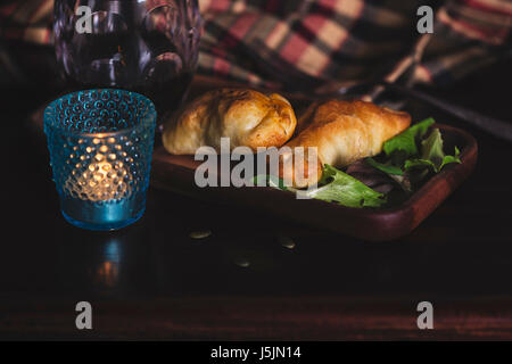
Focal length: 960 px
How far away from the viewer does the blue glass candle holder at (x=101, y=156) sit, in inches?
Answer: ~22.5 in
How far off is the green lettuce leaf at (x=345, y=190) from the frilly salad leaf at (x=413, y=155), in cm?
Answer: ~8.3 cm
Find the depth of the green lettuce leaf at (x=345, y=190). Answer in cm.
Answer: ~58.6 cm
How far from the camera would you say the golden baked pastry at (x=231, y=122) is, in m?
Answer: ~0.621 m
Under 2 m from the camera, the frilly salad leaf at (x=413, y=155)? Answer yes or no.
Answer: Yes
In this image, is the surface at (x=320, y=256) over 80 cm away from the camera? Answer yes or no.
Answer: No
